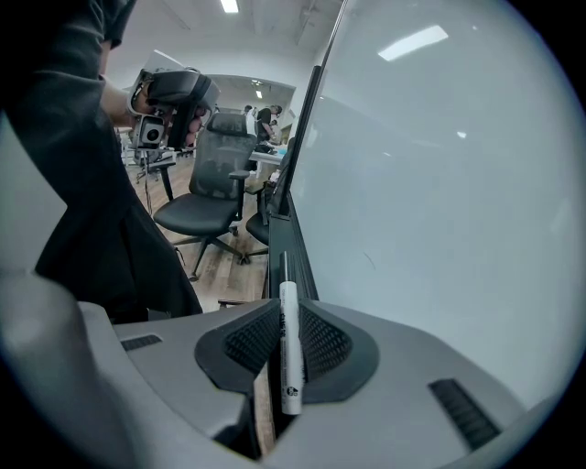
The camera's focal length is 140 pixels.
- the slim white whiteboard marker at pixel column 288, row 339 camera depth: 0.08 meters
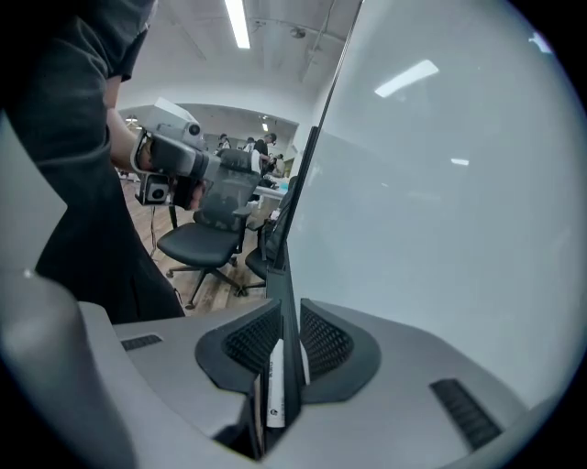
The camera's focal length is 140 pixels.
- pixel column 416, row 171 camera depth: 0.06 meters
